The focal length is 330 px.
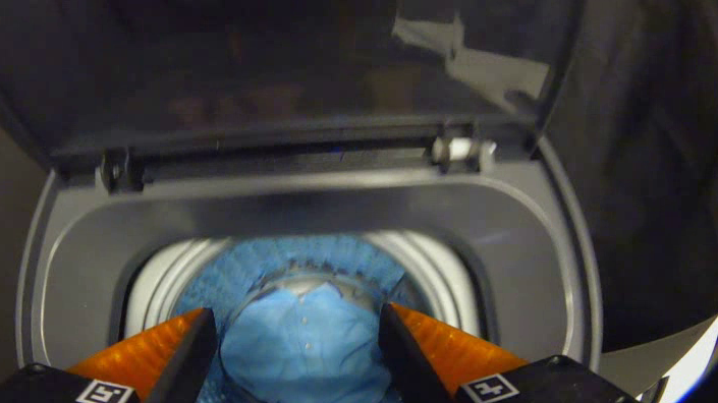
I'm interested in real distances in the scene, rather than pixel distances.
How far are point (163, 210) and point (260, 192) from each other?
7.3 cm

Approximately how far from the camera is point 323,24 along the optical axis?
0.15m

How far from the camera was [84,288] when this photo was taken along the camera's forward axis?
16.3 cm

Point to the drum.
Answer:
(290,257)

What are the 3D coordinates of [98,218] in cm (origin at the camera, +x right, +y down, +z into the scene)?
(-18.0, 1.8, 17.6)

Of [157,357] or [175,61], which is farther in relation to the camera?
[175,61]

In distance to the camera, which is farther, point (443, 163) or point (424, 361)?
point (443, 163)

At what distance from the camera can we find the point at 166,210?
7.63 inches

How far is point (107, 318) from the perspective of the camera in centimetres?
18.0

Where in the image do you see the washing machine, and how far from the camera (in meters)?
[66, 283], 0.148 meters

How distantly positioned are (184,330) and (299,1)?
191 millimetres

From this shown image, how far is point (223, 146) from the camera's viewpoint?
8.03 inches

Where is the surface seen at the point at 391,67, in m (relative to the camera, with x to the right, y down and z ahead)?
(0.022, -0.090, 0.181)

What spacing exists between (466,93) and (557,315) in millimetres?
171

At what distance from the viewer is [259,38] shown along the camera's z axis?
15.1 cm

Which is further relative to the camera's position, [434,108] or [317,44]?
[434,108]

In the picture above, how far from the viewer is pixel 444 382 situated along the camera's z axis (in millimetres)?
89

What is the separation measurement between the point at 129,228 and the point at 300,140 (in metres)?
0.15

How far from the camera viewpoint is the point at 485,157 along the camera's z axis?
0.21 metres
